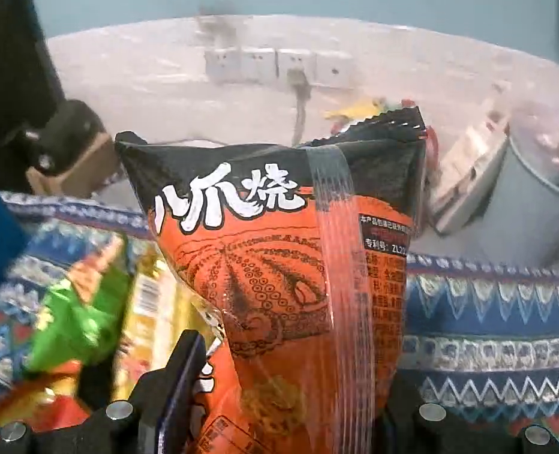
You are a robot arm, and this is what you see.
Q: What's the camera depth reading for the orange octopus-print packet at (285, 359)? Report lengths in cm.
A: 7.5
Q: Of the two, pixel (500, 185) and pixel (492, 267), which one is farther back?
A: pixel (500, 185)
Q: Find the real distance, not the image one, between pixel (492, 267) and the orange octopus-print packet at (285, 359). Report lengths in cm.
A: 28.6
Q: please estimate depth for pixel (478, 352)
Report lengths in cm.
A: 25.8
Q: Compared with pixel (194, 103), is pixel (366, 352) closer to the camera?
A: Yes
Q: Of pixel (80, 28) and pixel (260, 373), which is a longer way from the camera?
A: pixel (80, 28)
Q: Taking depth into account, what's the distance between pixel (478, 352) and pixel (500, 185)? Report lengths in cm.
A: 54.3
